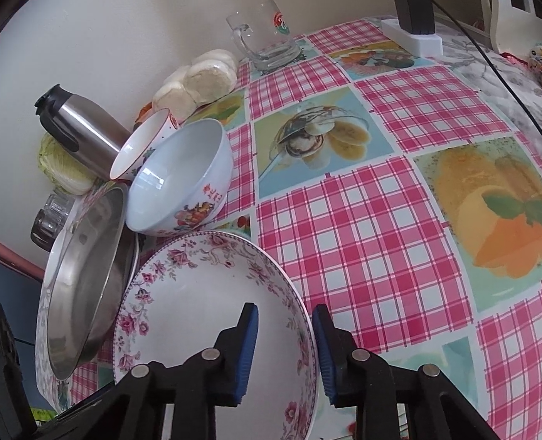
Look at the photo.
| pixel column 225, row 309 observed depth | 15.0cm. |
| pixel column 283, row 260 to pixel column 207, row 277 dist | 5.9cm. |
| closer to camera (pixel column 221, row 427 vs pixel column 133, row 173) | Pixel column 221, row 427. |
